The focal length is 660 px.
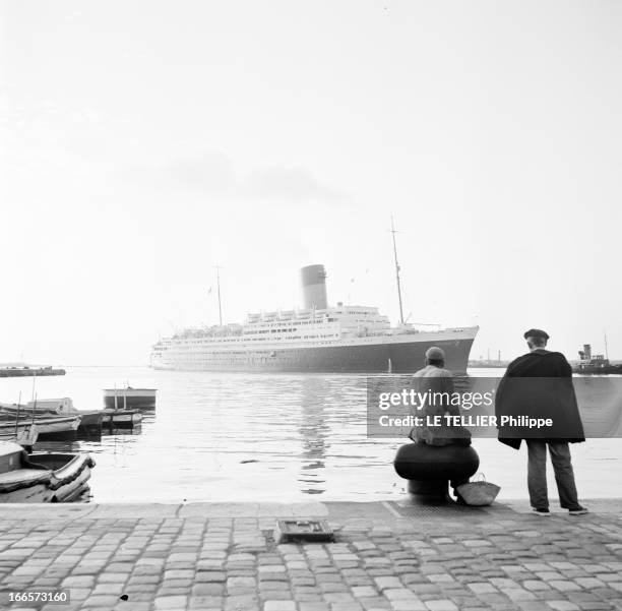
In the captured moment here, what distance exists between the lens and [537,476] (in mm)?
5781

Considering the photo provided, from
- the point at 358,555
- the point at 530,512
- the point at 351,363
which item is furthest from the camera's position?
the point at 351,363

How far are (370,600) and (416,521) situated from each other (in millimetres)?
1967

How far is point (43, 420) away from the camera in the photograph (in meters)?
21.0

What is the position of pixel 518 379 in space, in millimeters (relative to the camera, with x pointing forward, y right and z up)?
(6000, 1889, -674)

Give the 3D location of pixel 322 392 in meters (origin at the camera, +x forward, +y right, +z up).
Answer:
(41.59, 0.74, -5.51)

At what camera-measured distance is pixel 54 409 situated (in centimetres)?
2478

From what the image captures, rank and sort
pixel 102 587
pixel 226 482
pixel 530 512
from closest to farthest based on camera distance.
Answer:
1. pixel 102 587
2. pixel 530 512
3. pixel 226 482

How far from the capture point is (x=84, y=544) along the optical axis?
451cm

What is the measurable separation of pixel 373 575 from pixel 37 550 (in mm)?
2216

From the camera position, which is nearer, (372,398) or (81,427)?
(81,427)

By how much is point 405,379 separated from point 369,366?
16.4 m

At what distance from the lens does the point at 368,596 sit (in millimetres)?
3535

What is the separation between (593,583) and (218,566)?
2193 mm

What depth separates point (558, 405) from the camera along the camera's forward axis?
589 cm

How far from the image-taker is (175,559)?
416 centimetres

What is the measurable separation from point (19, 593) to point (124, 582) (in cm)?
54

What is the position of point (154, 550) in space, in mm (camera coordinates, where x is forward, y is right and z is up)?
(4371, -1033, -1622)

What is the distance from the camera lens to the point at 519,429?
589 centimetres

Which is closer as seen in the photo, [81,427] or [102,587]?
[102,587]

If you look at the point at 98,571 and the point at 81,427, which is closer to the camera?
the point at 98,571

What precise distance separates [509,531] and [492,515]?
1.91 ft

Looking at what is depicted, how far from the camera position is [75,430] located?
2119 cm
